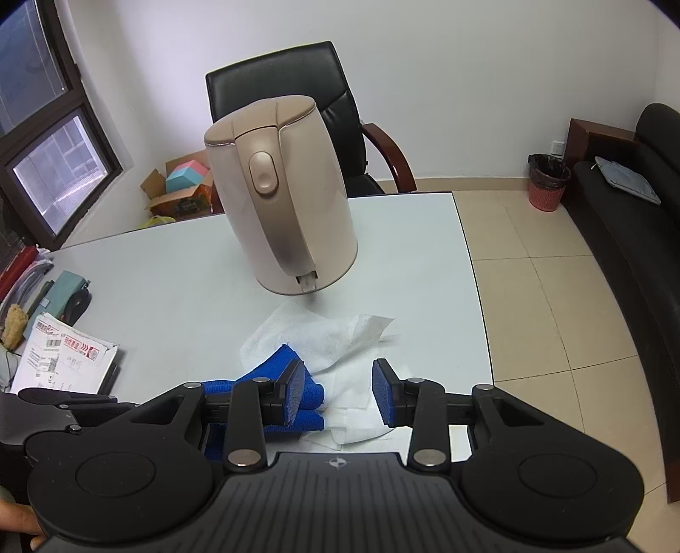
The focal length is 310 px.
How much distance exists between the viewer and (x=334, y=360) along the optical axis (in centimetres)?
27.1

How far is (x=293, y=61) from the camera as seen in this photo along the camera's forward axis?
822mm

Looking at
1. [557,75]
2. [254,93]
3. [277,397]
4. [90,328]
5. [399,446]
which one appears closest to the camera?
[277,397]

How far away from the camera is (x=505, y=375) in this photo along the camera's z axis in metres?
0.993

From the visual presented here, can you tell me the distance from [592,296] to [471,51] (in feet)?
4.261

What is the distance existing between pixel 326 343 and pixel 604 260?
160.6 cm

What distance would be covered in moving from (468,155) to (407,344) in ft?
5.491

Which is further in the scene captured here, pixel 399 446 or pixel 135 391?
pixel 135 391

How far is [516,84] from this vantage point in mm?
1184

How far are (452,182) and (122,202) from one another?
1.828 m

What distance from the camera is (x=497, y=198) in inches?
64.24

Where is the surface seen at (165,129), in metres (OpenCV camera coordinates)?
(-1.012, -0.956, 1.487)

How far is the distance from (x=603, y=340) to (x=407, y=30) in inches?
64.18

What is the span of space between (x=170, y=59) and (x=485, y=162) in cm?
184.8

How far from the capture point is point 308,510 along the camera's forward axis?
0.145ft

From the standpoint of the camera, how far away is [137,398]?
0.263 meters

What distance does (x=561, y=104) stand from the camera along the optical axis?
1.193 metres

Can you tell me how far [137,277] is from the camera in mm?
387

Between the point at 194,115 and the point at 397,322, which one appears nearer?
the point at 397,322

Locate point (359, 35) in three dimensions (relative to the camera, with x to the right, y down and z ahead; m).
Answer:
(0.100, -1.201, 1.118)

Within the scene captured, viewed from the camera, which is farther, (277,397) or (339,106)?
(339,106)

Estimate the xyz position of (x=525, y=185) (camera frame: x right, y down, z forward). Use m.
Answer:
(1.163, -0.661, 1.636)

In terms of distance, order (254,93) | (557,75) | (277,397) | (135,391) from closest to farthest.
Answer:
(277,397), (135,391), (254,93), (557,75)
